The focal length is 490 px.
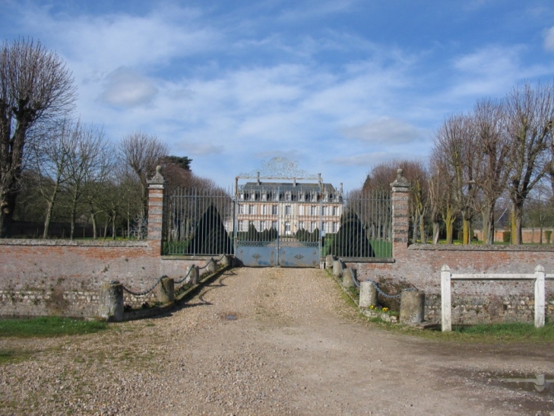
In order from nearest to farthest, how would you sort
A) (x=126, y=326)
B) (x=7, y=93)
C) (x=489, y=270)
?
1. (x=126, y=326)
2. (x=489, y=270)
3. (x=7, y=93)

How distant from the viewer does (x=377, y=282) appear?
1423 cm

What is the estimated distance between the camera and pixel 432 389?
213 inches

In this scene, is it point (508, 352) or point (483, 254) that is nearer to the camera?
point (508, 352)

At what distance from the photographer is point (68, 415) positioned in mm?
4526

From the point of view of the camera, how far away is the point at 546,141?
60.7 ft

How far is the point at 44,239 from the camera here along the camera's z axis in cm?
1493

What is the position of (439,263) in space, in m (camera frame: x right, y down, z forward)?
(4.69, 1.60, 14.22)

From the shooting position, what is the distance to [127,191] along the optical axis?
88.6ft

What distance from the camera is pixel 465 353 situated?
281 inches

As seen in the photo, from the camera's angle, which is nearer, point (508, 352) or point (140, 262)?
point (508, 352)

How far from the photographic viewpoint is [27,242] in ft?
48.7

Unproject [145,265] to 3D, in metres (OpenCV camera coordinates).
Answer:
(-3.92, 1.72, 14.69)

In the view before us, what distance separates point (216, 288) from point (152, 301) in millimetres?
2104

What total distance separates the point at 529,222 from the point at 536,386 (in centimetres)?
4765

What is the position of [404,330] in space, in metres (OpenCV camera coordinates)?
(2.29, 2.19, 8.82)

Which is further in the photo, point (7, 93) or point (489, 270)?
point (7, 93)

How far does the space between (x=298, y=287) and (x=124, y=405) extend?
320 inches

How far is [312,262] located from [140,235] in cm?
910

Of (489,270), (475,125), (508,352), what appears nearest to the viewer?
(508,352)

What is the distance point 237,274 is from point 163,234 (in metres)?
2.70

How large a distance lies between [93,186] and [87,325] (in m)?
18.6

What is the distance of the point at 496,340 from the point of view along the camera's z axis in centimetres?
826
